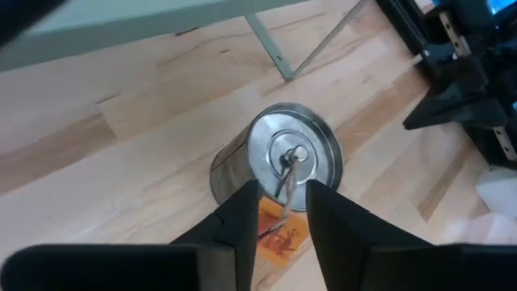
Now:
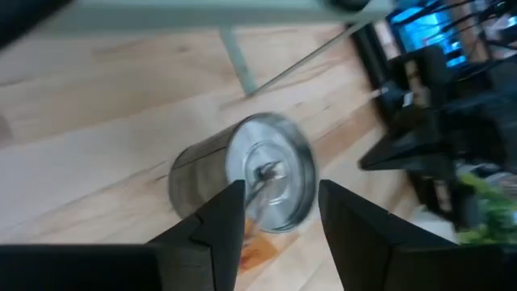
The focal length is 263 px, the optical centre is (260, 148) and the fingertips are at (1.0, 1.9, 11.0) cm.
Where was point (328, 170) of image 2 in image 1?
[377, 137]
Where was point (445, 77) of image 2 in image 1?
[480, 18]
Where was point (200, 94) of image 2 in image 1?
[244, 86]
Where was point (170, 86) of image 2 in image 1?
[217, 84]
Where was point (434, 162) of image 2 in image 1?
[485, 108]
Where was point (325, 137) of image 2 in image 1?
[369, 108]
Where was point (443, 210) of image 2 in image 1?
[511, 160]
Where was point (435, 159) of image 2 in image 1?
[486, 105]
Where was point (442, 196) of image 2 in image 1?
[505, 145]
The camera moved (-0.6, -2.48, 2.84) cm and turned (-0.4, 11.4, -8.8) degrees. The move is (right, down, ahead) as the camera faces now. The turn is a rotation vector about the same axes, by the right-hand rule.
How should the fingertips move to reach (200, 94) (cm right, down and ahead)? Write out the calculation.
In image 1: (244, 86)
Lens distortion: small
Without the rotation = (244, 86) rotated by (0.4, -11.4, 8.8) degrees = (201, 76)
Shift in y = 76 − 94 = -18 px
Pixels from centre = 76 − 148 = -72 px
Depth = (focal length × move down − pixels from centre × move ahead) / shift = (263 × (-2.48) − (-72) × 2.84) / (-18) = (-652.24 − (-204.48)) / (-18) = -447.76 / (-18) = 24.9 cm
Right of the camera = (x − centre x) × depth / focal length = (200 − 260) × 24.9 / 263 = -5.7 cm
Down from the camera = (y − centre y) × depth / focal length = (94 − 148) × 24.9 / 263 = -5.1 cm
From the fingertips = (right, down, depth) − fingertips = (-5.7, -5.1, 24.9) − (1.0, 1.9, 11.0) = (-6.7, -7.0, 13.9) cm
Between the fingers? no
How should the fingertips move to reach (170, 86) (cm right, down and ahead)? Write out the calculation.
In image 1: (217, 84)
Lens distortion: small
Without the rotation = (217, 84) rotated by (0.4, -11.4, 8.8) degrees = (172, 68)
Shift in y = 68 − 86 = -18 px
Pixels from centre = 68 − 148 = -80 px
Depth = (focal length × move down − pixels from centre × move ahead) / shift = (263 × (-2.48) − (-80) × 2.84) / (-18) = (-652.24 − (-227.2)) / (-18) = -425.04 / (-18) = 23.6 cm
Right of the camera = (x − centre x) × depth / focal length = (170 − 260) × 23.6 / 263 = -8.1 cm
Down from the camera = (y − centre y) × depth / focal length = (86 − 148) × 23.6 / 263 = -5.6 cm
From the fingertips = (right, down, depth) − fingertips = (-8.1, -5.6, 23.6) − (1.0, 1.9, 11.0) = (-9.1, -7.5, 12.6) cm
Between the fingers? no
